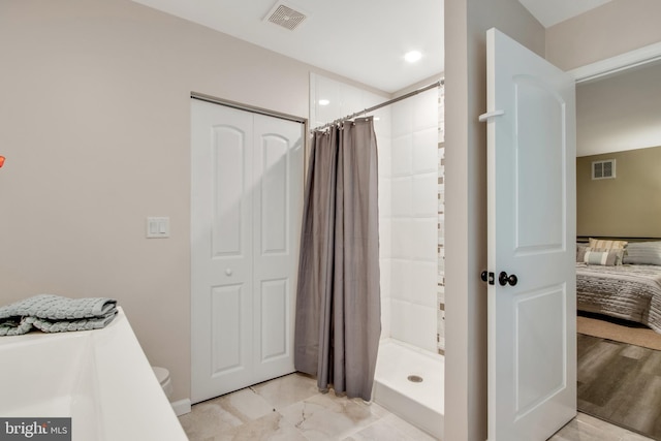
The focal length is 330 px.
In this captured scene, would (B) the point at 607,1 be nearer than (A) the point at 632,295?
Yes

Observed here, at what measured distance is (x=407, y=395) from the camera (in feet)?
6.34

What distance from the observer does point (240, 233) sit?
2268 mm

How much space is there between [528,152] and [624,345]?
2640 millimetres

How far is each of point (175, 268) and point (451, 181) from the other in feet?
5.32

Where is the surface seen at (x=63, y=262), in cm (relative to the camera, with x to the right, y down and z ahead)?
(-132, 21, 164)

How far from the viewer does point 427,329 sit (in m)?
2.69

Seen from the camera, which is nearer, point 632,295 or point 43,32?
point 43,32

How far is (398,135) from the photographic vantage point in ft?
9.71

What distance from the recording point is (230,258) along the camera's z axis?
7.30 ft

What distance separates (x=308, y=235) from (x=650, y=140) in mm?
4701

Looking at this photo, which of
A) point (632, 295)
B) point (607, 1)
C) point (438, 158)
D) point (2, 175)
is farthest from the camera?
point (632, 295)

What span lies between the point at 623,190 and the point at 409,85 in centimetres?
379

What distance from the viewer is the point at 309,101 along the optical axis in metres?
2.53

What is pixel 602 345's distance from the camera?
3014 mm

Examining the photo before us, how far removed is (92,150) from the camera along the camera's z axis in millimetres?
1712

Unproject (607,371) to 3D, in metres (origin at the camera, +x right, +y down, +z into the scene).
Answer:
(2.13, 1.16, 2.53)

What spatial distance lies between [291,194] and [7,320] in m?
1.69

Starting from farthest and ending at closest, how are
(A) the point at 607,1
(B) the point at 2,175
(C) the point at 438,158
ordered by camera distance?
(C) the point at 438,158
(A) the point at 607,1
(B) the point at 2,175

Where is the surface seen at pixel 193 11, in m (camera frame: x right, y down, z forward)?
(-0.79, -1.21, 1.92)

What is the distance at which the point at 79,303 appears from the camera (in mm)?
1152

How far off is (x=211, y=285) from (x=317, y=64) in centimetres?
180

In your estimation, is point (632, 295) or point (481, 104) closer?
point (481, 104)
